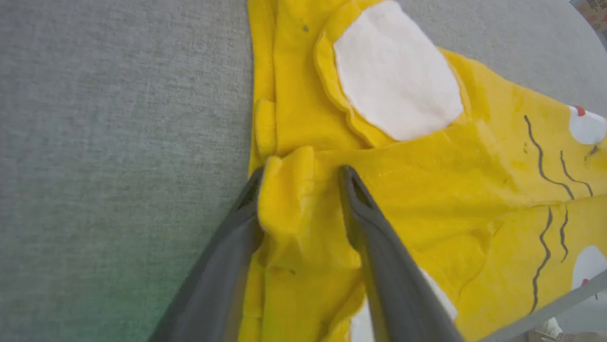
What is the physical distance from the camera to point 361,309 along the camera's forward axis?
0.102 metres

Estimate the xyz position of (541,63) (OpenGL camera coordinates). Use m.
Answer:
(0.222, 0.100, -0.227)

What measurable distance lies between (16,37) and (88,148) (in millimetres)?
43

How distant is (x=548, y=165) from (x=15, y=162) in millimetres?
296

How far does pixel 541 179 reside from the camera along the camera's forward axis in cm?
17.9

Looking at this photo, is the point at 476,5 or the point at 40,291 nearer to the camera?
the point at 40,291

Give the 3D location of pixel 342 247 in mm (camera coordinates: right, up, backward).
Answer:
(15, -29, -99)

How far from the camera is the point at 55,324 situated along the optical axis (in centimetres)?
7.3

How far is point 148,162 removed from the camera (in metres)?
0.086

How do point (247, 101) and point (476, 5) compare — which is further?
point (476, 5)

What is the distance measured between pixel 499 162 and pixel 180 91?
0.145m

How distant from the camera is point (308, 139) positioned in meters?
0.101

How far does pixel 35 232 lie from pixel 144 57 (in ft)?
0.220

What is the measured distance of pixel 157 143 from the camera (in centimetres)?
8.8

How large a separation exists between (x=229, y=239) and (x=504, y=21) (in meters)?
0.277

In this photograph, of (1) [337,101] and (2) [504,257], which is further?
(2) [504,257]

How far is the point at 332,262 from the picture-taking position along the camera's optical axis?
0.097 meters

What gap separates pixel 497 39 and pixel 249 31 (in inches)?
7.95

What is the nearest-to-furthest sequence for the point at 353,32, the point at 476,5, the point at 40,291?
the point at 40,291 → the point at 353,32 → the point at 476,5

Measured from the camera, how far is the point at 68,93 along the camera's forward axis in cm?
7.7

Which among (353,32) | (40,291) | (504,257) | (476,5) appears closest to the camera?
(40,291)

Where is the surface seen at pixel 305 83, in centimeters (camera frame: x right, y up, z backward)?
(0.1, 3.7, -10.5)

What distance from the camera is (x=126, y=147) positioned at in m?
0.083
